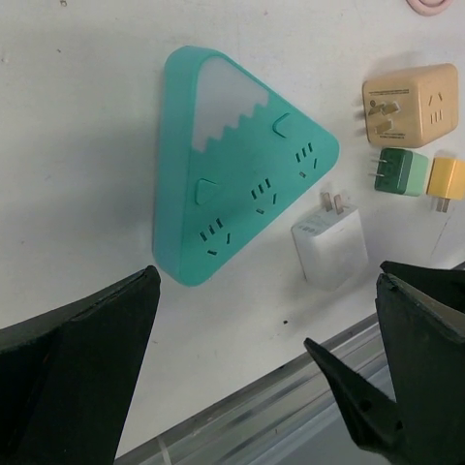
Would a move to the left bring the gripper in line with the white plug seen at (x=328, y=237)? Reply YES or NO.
NO
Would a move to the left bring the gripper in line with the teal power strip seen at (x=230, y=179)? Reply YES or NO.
YES
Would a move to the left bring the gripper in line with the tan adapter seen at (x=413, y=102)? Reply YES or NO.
NO
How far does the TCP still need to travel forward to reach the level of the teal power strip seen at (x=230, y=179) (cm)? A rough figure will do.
9
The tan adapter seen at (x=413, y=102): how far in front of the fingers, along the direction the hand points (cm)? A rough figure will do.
18
